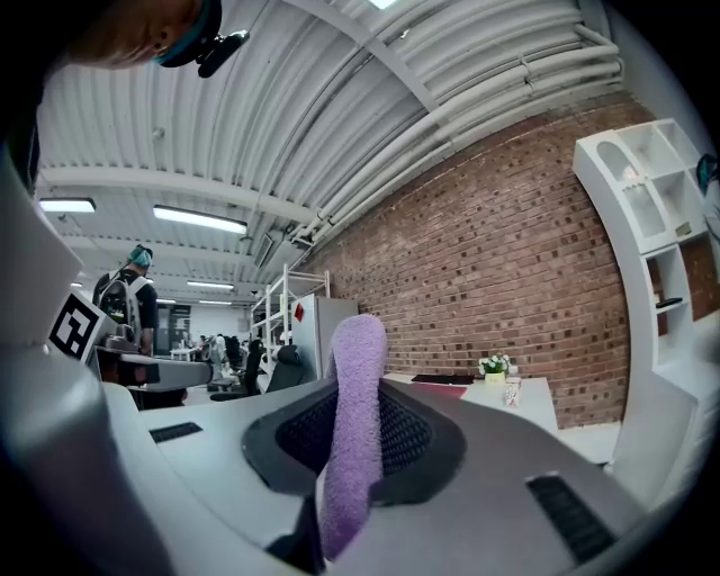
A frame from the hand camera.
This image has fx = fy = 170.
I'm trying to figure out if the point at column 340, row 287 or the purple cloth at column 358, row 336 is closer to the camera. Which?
The purple cloth at column 358, row 336
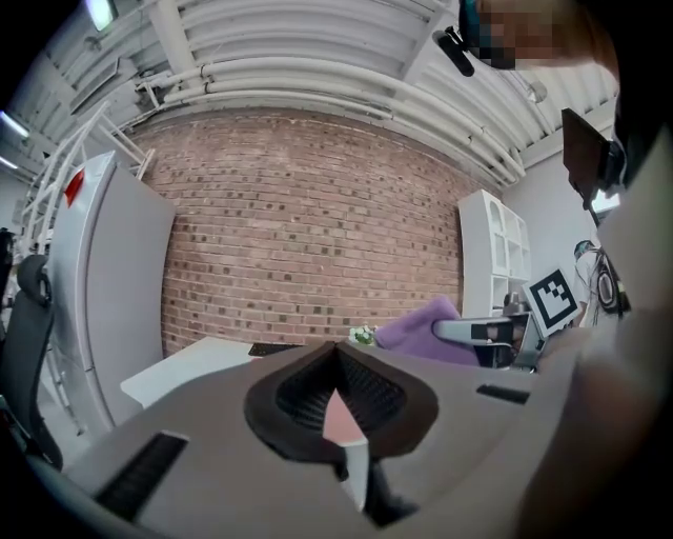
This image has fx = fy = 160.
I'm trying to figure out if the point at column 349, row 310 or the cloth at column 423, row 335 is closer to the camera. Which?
The cloth at column 423, row 335
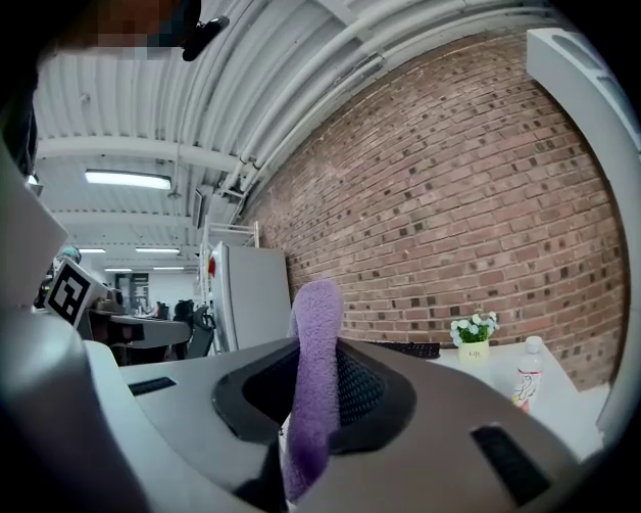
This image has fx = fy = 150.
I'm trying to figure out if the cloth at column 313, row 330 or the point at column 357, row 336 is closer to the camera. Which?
The cloth at column 313, row 330
